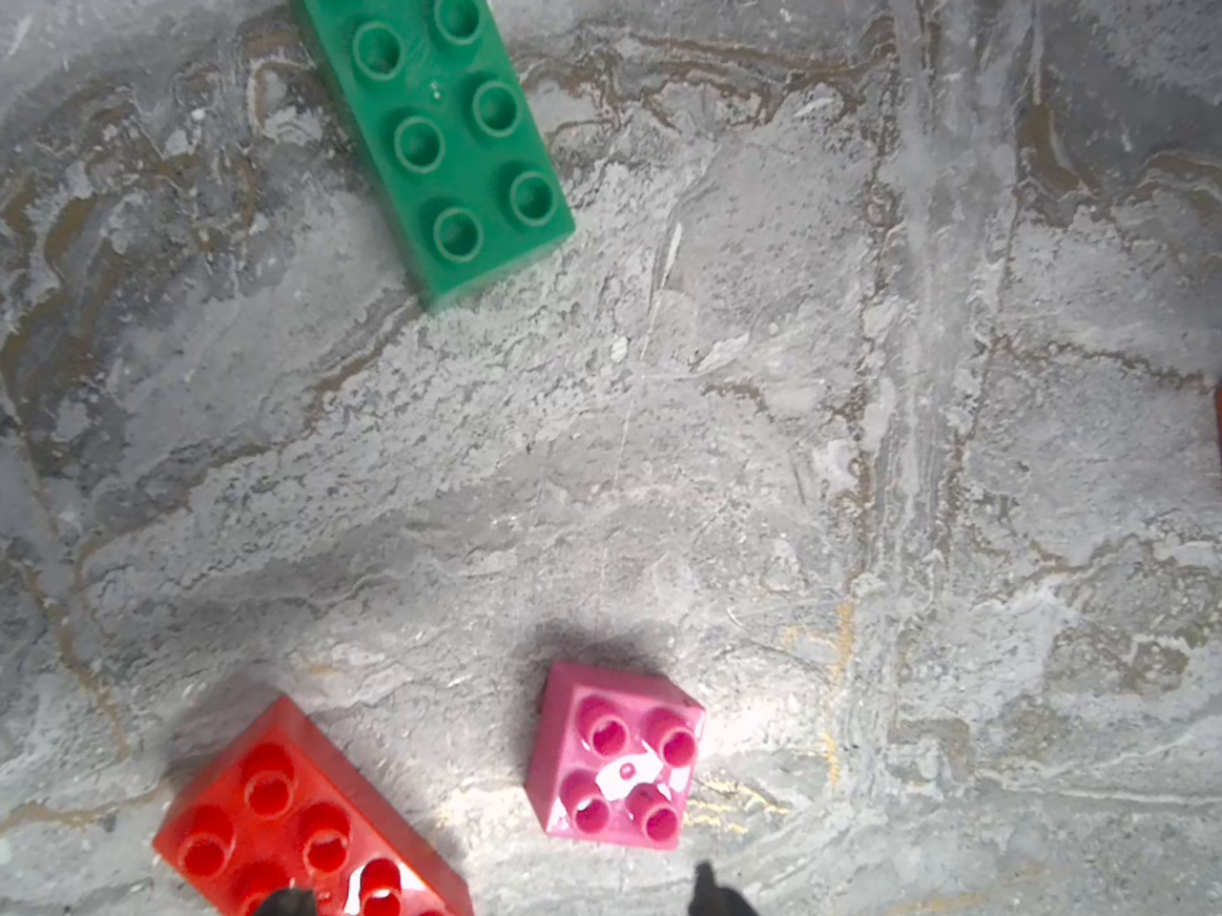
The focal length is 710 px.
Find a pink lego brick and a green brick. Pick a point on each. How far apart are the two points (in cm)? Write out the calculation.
Pink lego brick: at (618, 734), depth ~ 15.1 cm
Green brick: at (393, 7), depth ~ 13.1 cm
Gap across the image ~ 13.9 cm
Depth gap = 15.1 - 13.1 = 2.0 cm
Straight-line distance = sqrt(gap across the image**2 + depth gap**2) = sqrt(13.9**2 + 2.0**2) = 14.0 cm
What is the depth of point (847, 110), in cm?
16.7
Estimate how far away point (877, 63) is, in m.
0.168
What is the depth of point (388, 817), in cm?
15.6
